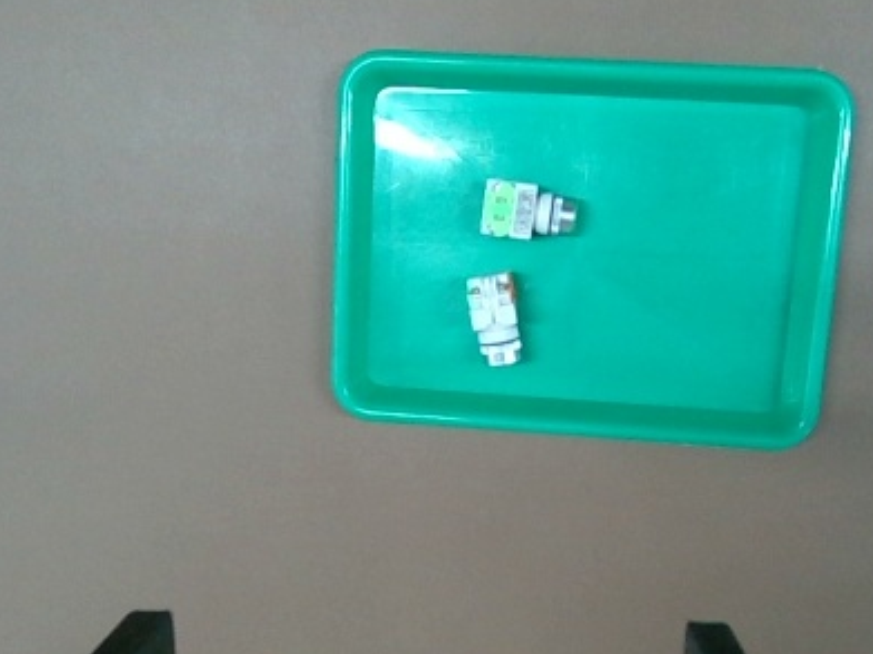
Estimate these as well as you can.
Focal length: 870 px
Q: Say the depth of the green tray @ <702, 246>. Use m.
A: 0.600 m.
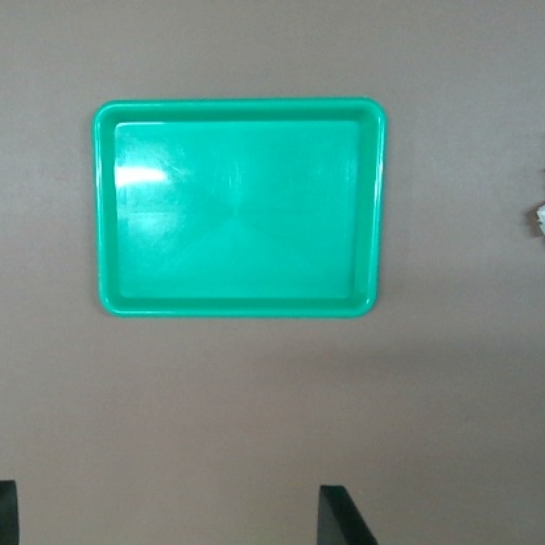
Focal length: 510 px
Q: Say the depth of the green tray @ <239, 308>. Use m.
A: 0.634 m.
